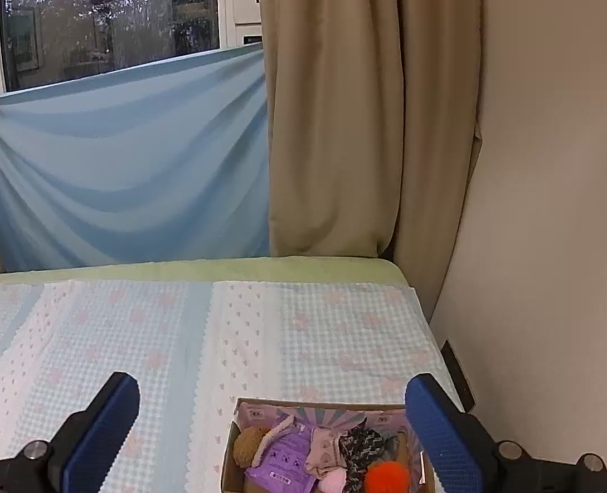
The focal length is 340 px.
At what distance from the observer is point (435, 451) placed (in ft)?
0.282

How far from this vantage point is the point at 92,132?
0.920 meters

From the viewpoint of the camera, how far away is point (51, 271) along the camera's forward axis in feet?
3.030

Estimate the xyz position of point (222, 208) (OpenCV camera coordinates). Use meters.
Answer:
(-0.270, -0.131, 1.125)

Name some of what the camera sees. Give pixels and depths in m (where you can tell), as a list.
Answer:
- brown plush [249,446]: 0.452 m
- beige cloth [328,452]: 0.449 m
- orange pom-pom [386,479]: 0.395 m
- wall [576,237]
- purple pouch [283,465]: 0.449 m
- checked blanket [158,348]: 0.699 m

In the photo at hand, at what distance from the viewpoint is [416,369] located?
26.56 inches

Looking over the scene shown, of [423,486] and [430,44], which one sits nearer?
[423,486]

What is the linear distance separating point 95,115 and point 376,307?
3.346 ft

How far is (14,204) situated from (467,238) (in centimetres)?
156.9

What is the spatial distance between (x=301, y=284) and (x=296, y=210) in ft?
0.679

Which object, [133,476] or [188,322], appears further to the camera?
[188,322]

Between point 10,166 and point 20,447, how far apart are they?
3.268ft

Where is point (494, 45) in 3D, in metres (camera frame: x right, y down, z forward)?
(0.481, -0.504, 0.645)

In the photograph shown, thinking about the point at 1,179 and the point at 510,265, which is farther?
the point at 1,179

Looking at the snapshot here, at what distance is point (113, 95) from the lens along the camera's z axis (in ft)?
2.874

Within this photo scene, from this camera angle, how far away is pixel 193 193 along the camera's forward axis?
1086 mm

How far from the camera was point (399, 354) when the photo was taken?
0.711m

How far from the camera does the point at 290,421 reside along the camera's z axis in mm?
507
